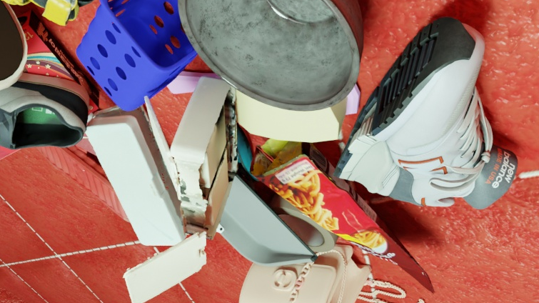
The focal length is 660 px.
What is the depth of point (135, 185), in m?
0.788
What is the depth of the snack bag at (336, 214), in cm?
69.0
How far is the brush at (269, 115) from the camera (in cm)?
62.8
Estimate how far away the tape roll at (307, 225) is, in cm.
80.1
